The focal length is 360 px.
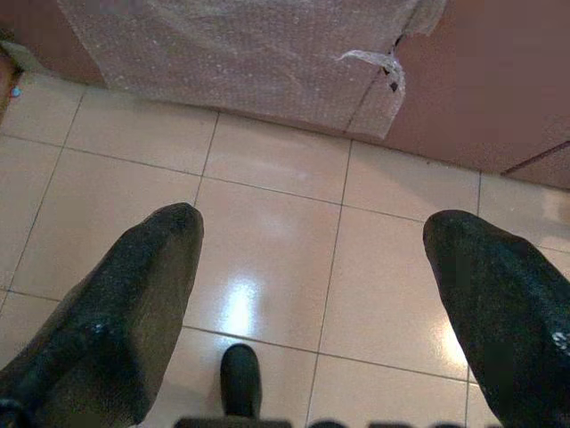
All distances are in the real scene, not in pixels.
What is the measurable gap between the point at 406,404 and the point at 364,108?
53.6 cm

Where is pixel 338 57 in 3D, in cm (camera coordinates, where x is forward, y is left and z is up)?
(47.9, -7.1, 20.2)

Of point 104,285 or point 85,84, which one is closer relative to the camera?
point 104,285

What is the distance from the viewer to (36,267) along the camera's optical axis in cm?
66.6

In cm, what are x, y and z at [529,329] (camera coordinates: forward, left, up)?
(6.2, -4.2, -2.1)

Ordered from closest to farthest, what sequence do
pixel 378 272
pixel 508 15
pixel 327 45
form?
pixel 508 15 < pixel 327 45 < pixel 378 272

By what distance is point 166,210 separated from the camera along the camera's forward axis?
9.0 cm

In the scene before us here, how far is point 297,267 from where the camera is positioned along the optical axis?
709 mm

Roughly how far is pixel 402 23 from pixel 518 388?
43.8 centimetres

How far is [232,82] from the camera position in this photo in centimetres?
56.9

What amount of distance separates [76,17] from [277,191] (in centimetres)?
43.6

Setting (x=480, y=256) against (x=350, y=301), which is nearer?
(x=480, y=256)

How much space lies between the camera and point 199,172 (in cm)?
74.0

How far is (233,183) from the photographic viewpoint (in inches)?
29.18

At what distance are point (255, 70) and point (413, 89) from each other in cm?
23.6

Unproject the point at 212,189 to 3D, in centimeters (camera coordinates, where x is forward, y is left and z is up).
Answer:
(73.4, 15.0, 3.9)

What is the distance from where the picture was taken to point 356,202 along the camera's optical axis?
2.483ft

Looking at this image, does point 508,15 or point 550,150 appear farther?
point 550,150

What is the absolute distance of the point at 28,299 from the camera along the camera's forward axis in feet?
2.132

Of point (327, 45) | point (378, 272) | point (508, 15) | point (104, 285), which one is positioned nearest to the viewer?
point (104, 285)

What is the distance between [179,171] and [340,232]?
1.162 ft

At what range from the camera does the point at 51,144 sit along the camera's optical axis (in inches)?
28.82

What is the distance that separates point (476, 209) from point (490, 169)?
0.093 meters
